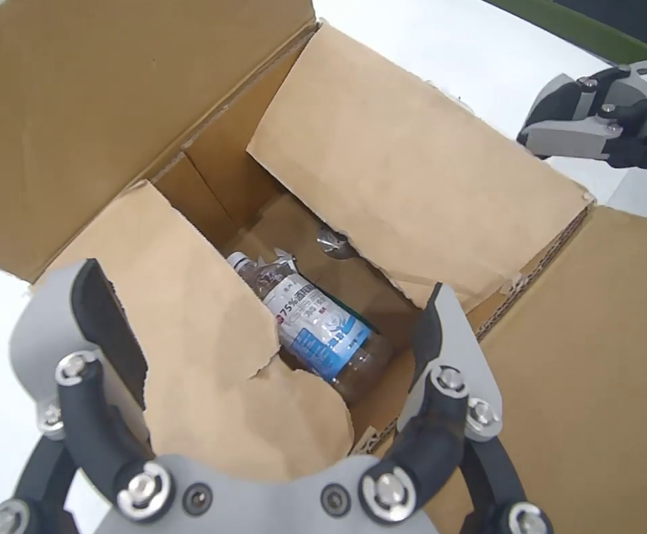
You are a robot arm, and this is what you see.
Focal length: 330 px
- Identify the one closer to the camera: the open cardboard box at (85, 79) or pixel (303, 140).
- the open cardboard box at (85, 79)
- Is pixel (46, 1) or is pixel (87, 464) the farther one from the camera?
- pixel (46, 1)
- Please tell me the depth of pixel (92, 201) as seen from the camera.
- 8.3 inches
